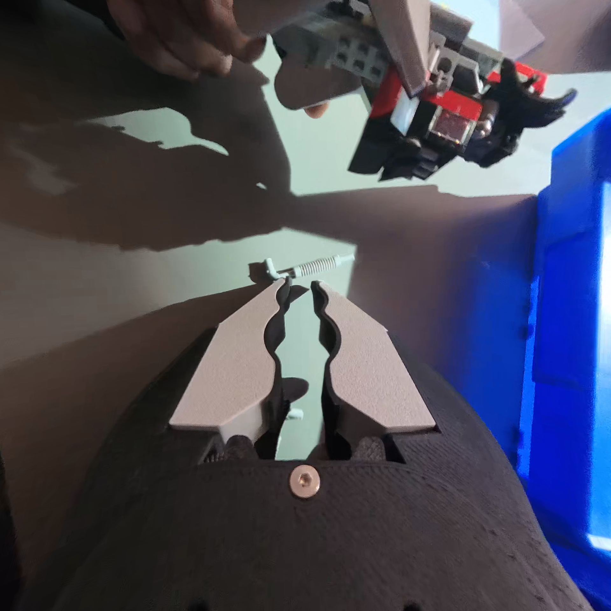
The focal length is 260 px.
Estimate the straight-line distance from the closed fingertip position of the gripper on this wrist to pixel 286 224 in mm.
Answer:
39

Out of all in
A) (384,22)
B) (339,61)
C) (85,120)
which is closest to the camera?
(384,22)

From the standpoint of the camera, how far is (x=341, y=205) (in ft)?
0.547

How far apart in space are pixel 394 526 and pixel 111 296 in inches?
6.58

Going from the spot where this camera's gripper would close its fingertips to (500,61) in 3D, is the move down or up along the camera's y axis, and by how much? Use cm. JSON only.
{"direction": "up", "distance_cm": 7.9}

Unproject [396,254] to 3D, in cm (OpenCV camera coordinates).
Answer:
(5.9, -3.3, 16.6)

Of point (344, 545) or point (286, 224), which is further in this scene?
point (286, 224)

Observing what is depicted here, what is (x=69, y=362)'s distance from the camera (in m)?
0.139

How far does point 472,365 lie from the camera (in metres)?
0.162

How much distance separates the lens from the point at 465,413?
2.69 inches

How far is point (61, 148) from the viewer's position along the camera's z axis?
6.01 inches

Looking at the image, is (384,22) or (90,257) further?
(90,257)

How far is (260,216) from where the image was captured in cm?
16.0

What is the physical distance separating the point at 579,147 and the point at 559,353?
0.113m

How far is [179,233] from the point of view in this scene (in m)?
0.154

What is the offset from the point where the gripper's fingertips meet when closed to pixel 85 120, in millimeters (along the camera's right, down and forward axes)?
(-132, -98, 3)

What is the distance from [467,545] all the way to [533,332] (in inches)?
5.69

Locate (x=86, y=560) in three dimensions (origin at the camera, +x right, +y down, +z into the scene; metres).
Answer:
(-0.035, 0.040, 0.041)

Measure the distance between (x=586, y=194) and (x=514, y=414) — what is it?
0.423 ft

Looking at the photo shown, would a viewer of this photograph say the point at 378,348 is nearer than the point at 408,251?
Yes

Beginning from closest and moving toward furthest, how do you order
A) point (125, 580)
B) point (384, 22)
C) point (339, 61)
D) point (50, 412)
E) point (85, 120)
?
1. point (125, 580)
2. point (384, 22)
3. point (339, 61)
4. point (50, 412)
5. point (85, 120)

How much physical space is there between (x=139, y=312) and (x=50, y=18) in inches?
7.73

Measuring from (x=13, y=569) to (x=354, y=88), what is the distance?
11.61 inches

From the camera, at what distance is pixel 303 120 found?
0.561ft

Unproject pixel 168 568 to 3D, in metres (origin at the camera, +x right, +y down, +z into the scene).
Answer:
(-0.021, 0.041, 0.040)

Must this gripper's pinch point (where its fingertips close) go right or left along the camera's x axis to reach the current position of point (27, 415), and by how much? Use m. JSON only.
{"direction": "left", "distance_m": 0.144}

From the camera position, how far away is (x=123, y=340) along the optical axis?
14.3 centimetres
